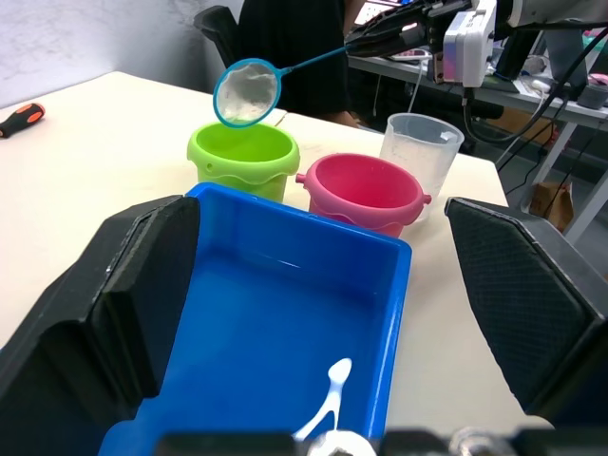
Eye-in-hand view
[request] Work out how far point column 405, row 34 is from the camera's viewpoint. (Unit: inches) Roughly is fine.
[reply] 14
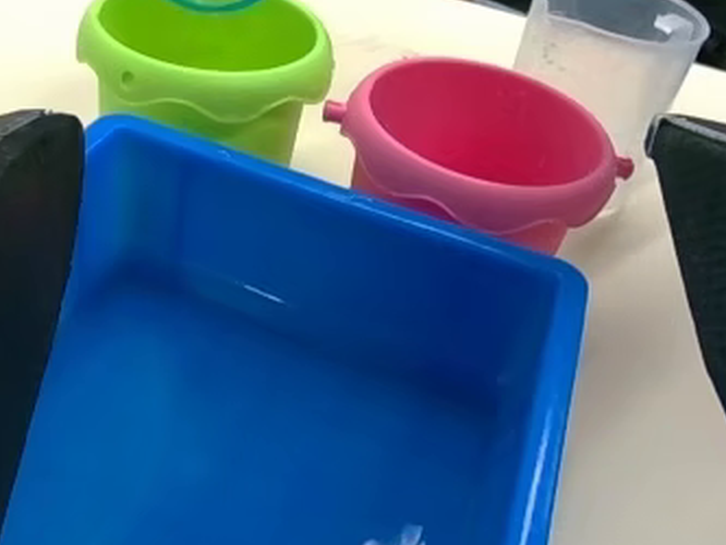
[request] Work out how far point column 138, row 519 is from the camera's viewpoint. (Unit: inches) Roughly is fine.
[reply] 11
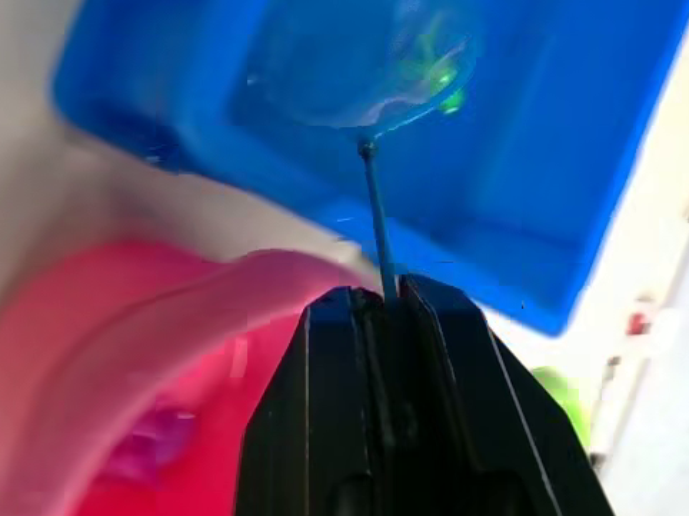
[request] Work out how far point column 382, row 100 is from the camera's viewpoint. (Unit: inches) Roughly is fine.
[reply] 7
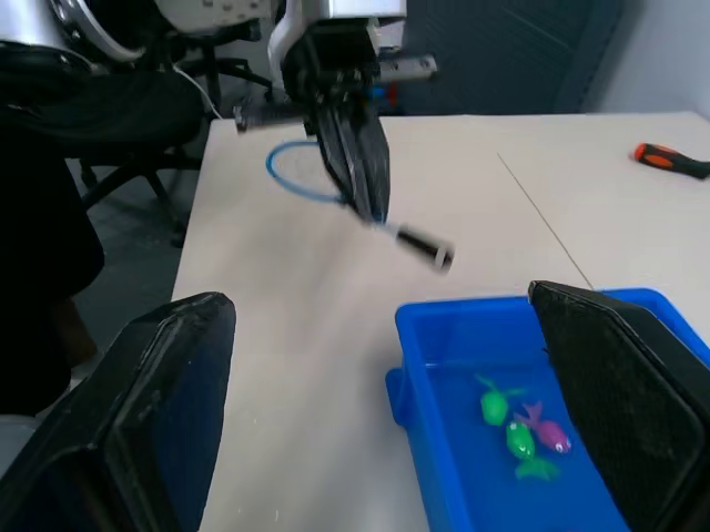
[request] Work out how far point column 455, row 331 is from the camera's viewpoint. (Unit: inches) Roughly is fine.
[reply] 12
